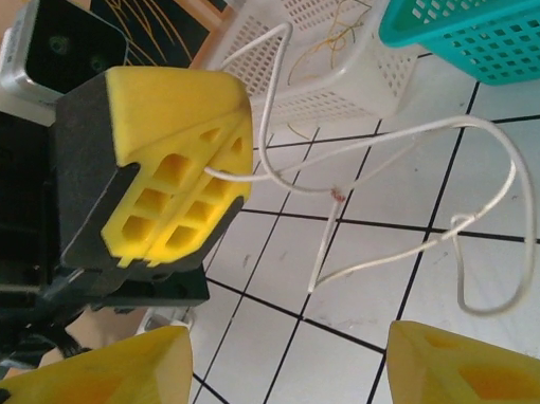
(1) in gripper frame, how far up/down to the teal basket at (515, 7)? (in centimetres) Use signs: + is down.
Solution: -6.1
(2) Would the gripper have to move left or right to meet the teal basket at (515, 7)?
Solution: right
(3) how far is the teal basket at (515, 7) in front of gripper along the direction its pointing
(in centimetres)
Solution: 19.2
